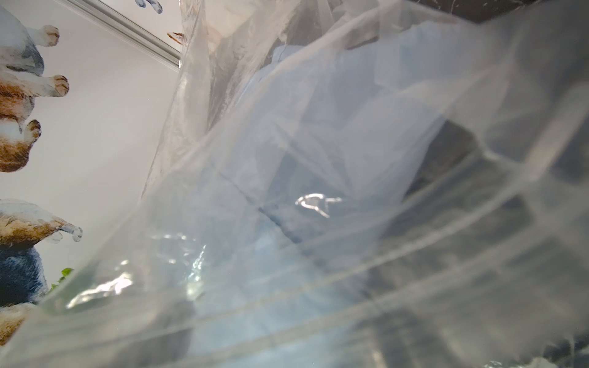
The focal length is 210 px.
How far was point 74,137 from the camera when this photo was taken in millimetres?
501

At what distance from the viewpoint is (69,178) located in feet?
1.63

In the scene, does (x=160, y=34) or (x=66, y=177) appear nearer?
(x=66, y=177)

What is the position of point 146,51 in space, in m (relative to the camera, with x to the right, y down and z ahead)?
(-0.403, -0.368, 0.597)

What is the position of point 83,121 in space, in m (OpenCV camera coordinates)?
(-0.503, -0.152, 0.511)

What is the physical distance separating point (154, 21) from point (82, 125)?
12.07 inches

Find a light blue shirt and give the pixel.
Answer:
[319, 143]

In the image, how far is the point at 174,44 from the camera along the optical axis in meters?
0.60

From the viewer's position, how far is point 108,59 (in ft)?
1.76

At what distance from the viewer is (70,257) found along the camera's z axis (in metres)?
0.50

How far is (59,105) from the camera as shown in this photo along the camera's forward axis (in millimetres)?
481

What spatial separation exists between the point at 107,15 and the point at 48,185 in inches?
16.34

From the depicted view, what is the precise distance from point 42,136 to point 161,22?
37.7 cm

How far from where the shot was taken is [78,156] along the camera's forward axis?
1.661ft

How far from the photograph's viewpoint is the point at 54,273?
486 millimetres

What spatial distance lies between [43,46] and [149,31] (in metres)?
0.23
